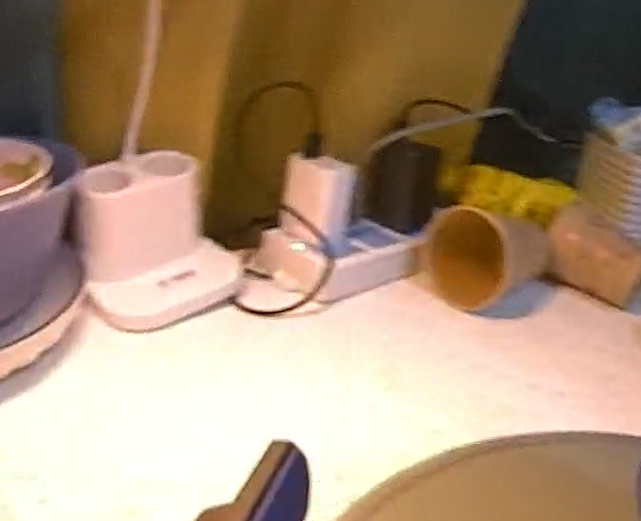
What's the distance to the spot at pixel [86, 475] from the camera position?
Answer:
~8.9 inches
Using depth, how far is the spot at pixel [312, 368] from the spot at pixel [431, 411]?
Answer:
~2.8 inches
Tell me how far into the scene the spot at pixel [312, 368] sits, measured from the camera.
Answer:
~12.8 inches
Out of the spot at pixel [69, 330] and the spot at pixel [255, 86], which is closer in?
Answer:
the spot at pixel [69, 330]
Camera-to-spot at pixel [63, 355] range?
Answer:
~11.9 inches
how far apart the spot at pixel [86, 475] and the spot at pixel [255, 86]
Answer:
~11.3 inches
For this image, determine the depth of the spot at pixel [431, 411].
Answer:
~11.7 inches
